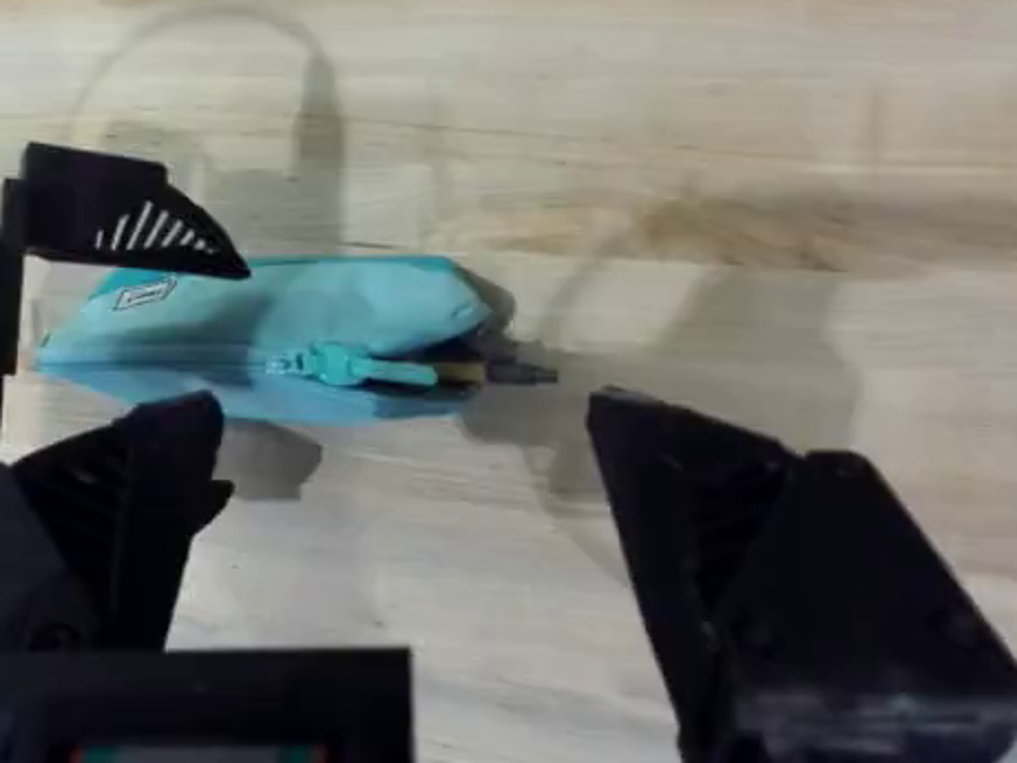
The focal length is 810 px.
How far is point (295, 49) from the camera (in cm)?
44.9
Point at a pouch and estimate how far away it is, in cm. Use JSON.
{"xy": [279, 330], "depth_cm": 37.7}
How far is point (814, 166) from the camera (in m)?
0.38
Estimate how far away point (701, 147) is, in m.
0.40
